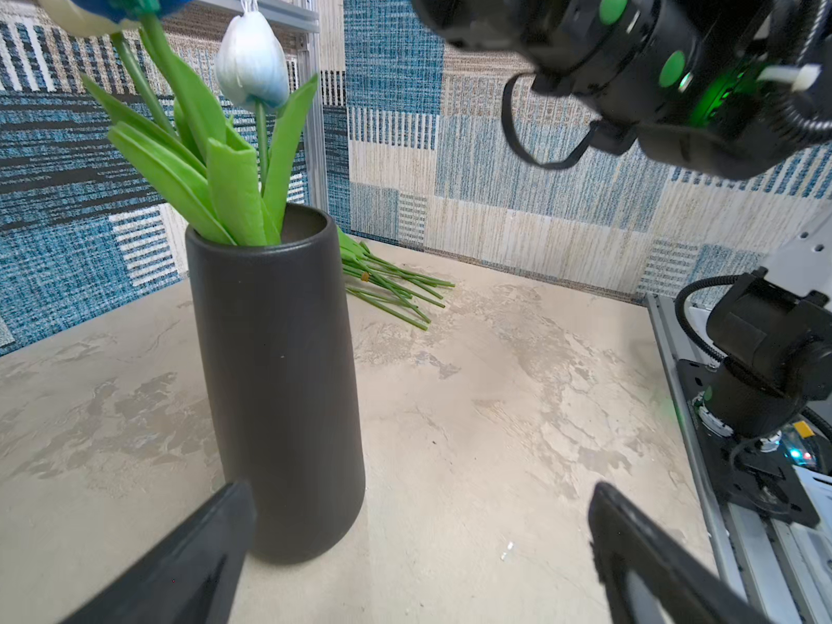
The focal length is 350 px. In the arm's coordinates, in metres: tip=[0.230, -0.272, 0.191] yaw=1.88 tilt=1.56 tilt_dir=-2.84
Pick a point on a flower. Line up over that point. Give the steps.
Flower: at (251, 70)
Going straight down, the gripper lands: below the image
Error right in the image ≈ -0.080 m
Error up in the image ≈ 0.140 m
Image right, in the arm's axes = (cos(yaw), sin(yaw)) = (cos(1.88), sin(1.88)) = (-0.304, 0.953)
Image up, in the arm's axes = (-sin(yaw), cos(yaw)) = (-0.953, -0.304)
Move = error right × image right + error up × image up = -0.080 × (-0.304, 0.953) + 0.140 × (-0.953, -0.304) = (-0.109, -0.119) m
Target = tip + move = (0.230, -0.272) + (-0.109, -0.119) = (0.121, -0.391) m
Length of the move = √((-0.109)² + (-0.119)²) = 0.161 m
Lined up before the move (within 0.02 m)? 0.161 ≥ 0.02, so no
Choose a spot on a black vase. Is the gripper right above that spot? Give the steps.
Black vase: at (272, 319)
Going straight down, the gripper lands: below the image
Error right in the image ≈ -0.065 m
Error up in the image ≈ 0.080 m
Image right, in the arm's axes = (cos(yaw), sin(yaw)) = (cos(1.88), sin(1.88)) = (-0.304, 0.953)
Image up, in the arm's axes = (-sin(yaw), cos(yaw)) = (-0.953, -0.304)
Move = error right × image right + error up × image up = -0.065 × (-0.304, 0.953) + 0.080 × (-0.953, -0.304) = (-0.056, -0.086) m
Target = tip + move = (0.230, -0.272) + (-0.056, -0.086) = (0.174, -0.358) m
Length of the move = √((-0.056)² + (-0.086)²) = 0.103 m
Lined up (within 0.02 m)? 0.103 ≥ 0.02, so no
